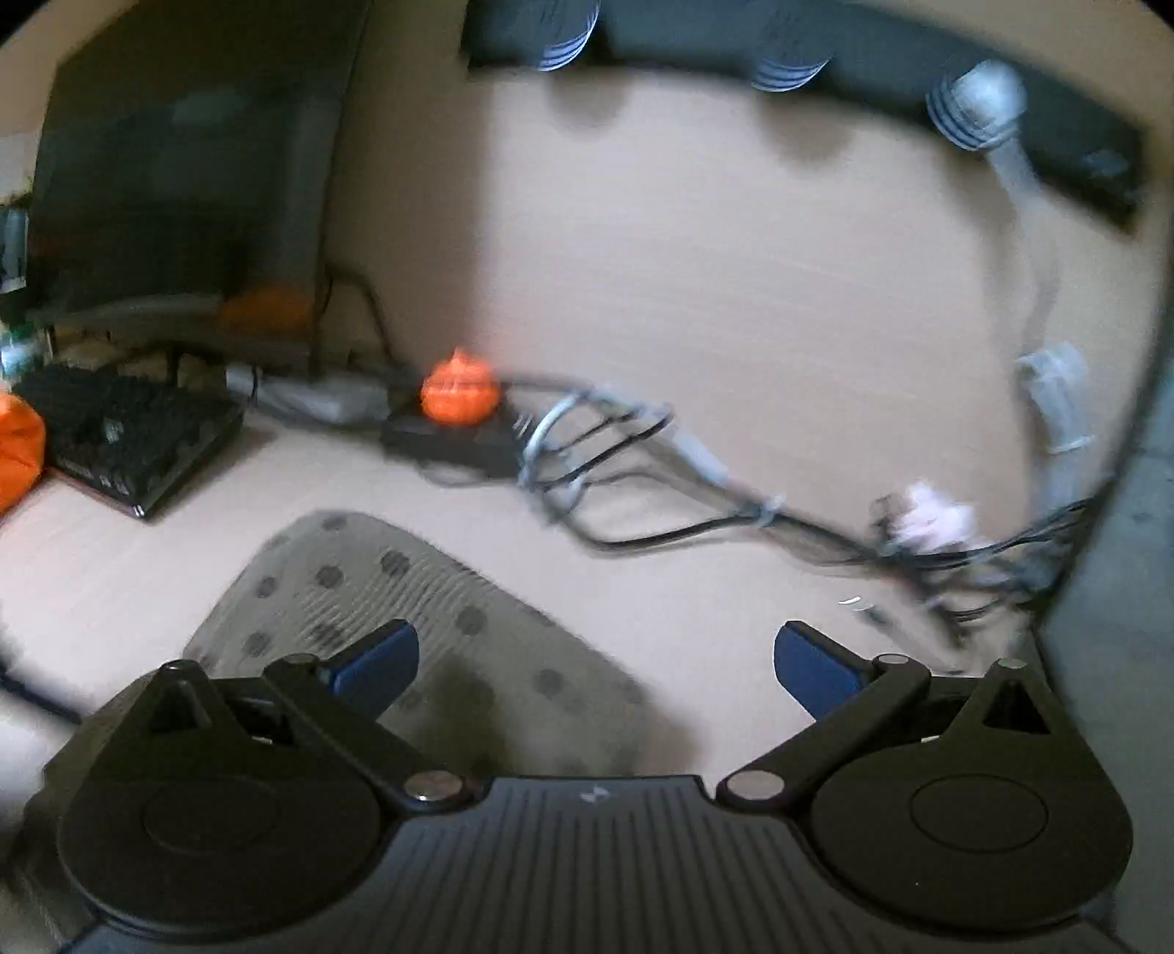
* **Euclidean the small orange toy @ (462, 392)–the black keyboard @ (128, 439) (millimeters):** 284
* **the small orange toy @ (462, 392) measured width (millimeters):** 56
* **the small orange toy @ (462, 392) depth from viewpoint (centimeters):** 38.2
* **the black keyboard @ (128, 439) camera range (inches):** 12.4
